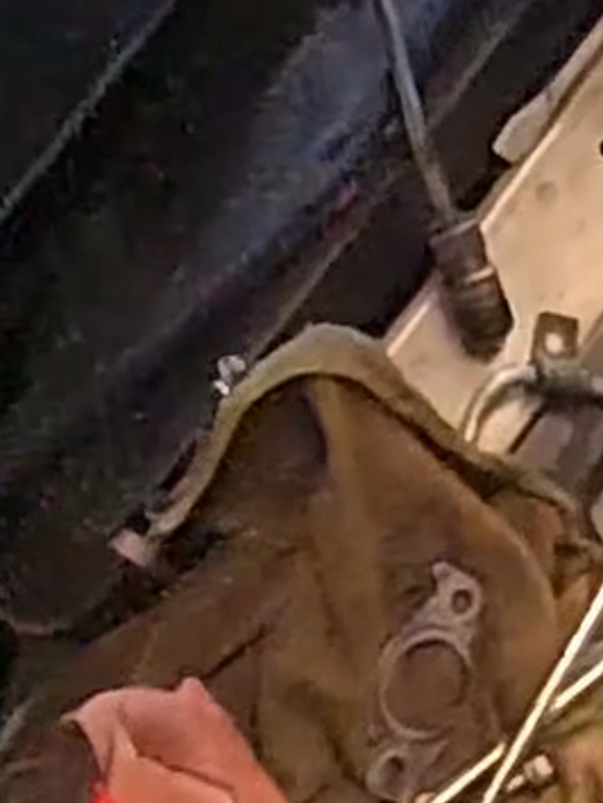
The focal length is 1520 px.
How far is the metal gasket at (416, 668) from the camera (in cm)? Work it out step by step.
Edges: (449, 561), (390, 802)
Physical size ≈ 7.8 cm
Size in the image = sqrt((449 - 390)^2 + (802 - 561)^2) = 248 px
Distance = focal length * physical size / size in the image = 1520 * 7.8 / 248 = 47.8 cm
